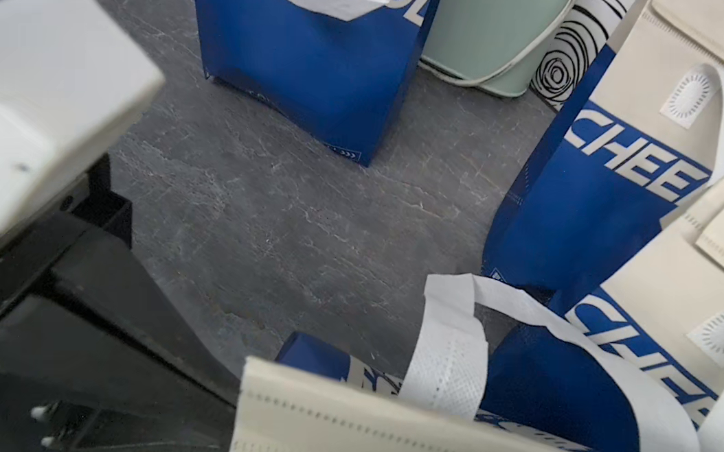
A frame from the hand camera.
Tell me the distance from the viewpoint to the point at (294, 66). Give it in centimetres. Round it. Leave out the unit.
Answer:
43
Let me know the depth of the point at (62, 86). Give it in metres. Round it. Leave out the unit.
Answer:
0.08
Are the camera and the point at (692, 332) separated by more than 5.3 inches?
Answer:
Yes.
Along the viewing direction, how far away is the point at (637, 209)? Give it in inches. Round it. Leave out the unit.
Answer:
13
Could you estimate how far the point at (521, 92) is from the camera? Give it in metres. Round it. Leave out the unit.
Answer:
0.58
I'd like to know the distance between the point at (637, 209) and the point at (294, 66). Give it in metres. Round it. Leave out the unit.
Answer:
0.30
